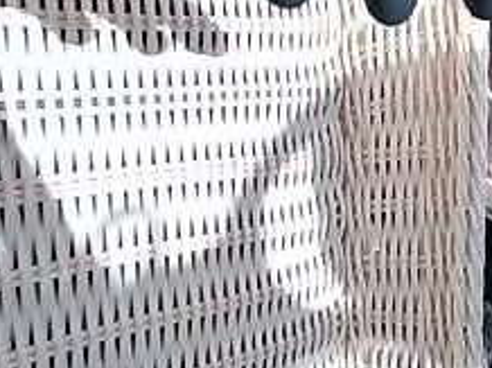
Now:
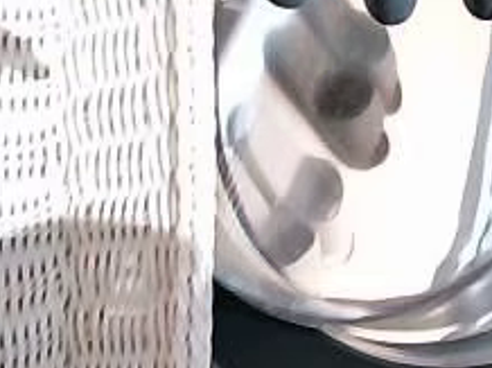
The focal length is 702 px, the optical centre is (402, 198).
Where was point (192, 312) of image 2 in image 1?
[474, 249]
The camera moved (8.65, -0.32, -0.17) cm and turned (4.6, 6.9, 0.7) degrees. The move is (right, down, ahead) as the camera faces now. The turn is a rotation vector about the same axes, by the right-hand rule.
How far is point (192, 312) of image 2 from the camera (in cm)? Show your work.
Same point in image 1: (474, 249)
Lens distortion: small
With the camera's turn undone = (474, 249) rotated by (-4.6, -6.9, -0.7) degrees = (390, 305)
Disparity in x = 390 - 192 = 198 px
Pixels from centre = 390 - 402 = -12 px
Depth = (focal length * move right - pixels from centre * move ahead) / disparity = (702 * 8.65 - (-12) * (-0.17)) / 198 = (6072.3 - 2.04) / 198 = 6070.26 / 198 = 30.7 cm
